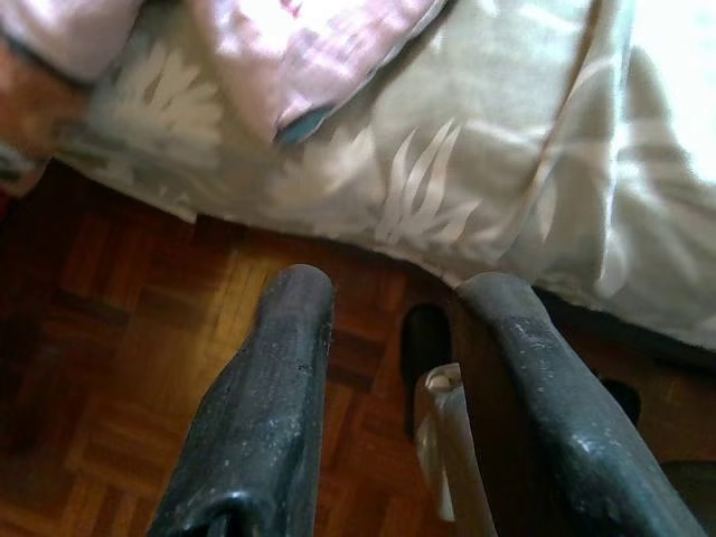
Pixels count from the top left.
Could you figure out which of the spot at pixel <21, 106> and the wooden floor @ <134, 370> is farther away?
the wooden floor @ <134, 370>

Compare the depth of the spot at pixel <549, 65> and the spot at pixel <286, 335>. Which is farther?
the spot at pixel <549, 65>

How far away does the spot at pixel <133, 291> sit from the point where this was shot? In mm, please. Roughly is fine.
699 mm

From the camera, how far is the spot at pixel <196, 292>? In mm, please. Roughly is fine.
692 mm

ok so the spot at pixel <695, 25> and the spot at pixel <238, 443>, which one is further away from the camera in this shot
the spot at pixel <695, 25>

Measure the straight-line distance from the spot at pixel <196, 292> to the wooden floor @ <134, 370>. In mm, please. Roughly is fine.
159 mm

